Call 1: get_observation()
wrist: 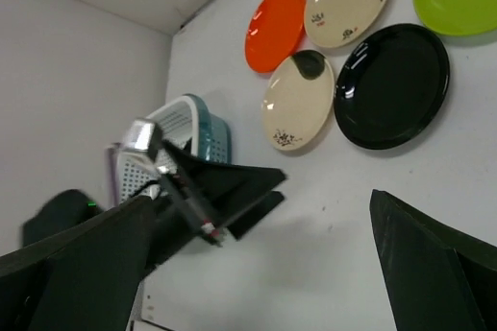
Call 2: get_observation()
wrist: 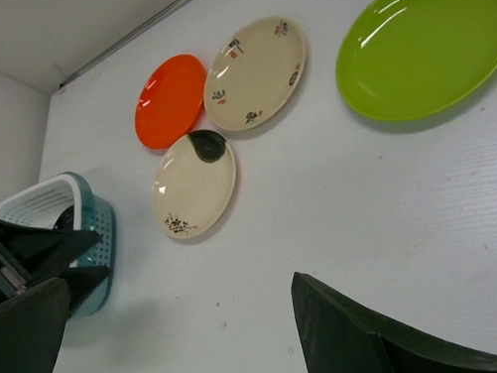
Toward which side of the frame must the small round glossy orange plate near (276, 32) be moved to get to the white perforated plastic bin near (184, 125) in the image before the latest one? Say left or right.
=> left
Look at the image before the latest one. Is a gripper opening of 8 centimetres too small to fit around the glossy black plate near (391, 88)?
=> yes
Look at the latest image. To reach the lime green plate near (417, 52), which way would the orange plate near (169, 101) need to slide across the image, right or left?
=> right
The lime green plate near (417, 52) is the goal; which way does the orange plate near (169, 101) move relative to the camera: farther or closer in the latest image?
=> closer
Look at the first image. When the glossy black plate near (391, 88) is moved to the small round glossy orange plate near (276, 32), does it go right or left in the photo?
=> left
